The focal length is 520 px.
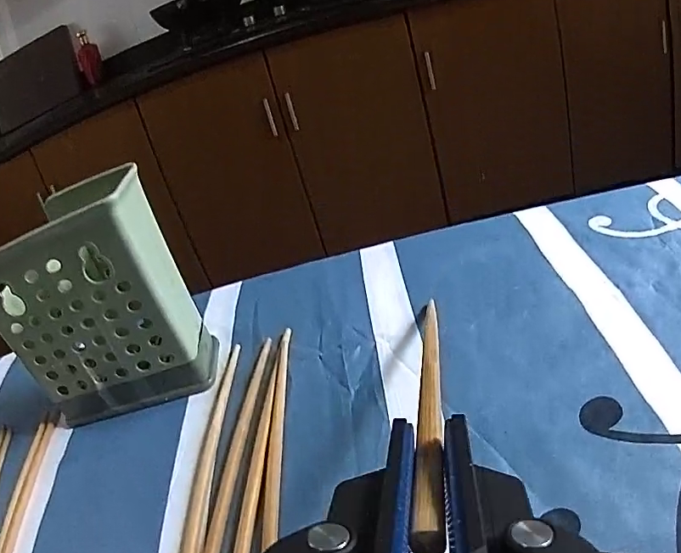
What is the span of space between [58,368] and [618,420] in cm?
34.8

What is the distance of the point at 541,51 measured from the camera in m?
1.301

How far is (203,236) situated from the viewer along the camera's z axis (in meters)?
1.558

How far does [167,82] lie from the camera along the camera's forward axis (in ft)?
4.311

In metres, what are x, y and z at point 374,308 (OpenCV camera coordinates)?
(0.024, 0.022, 0.365)

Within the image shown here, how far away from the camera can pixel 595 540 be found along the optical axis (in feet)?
0.586

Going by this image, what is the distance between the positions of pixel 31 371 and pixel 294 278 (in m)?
0.220

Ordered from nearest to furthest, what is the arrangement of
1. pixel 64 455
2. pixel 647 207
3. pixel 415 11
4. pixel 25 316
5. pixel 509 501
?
pixel 509 501 < pixel 25 316 < pixel 64 455 < pixel 647 207 < pixel 415 11

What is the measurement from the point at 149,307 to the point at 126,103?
4.080ft

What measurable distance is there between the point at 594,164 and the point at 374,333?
56.60 inches

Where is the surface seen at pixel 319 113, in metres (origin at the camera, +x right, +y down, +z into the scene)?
(-0.066, -0.444, 1.385)

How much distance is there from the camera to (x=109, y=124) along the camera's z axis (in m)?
1.355

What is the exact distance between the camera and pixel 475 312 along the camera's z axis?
331 millimetres

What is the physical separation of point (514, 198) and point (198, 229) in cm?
96.8

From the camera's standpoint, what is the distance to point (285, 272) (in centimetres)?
43.9

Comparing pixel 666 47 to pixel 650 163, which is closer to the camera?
pixel 666 47

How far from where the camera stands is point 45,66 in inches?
67.02

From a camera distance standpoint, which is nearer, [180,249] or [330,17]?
[330,17]

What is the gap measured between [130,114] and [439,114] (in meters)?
0.870

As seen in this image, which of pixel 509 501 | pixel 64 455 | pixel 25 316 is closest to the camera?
pixel 509 501

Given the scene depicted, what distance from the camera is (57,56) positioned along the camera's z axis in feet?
5.548

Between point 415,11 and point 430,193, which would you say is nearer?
point 415,11

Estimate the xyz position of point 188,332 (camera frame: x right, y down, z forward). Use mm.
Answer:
(-100, 36, 333)
